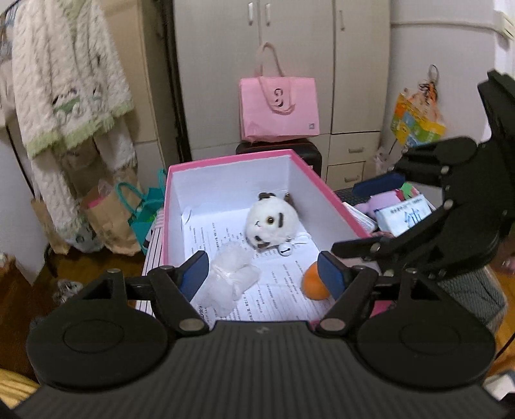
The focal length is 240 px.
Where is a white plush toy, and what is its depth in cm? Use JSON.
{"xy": [272, 223], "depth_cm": 32.9}
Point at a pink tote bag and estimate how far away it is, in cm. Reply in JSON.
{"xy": [277, 108], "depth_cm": 92.5}
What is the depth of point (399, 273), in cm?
12.2
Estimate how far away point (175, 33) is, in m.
0.76
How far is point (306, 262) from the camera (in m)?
0.34
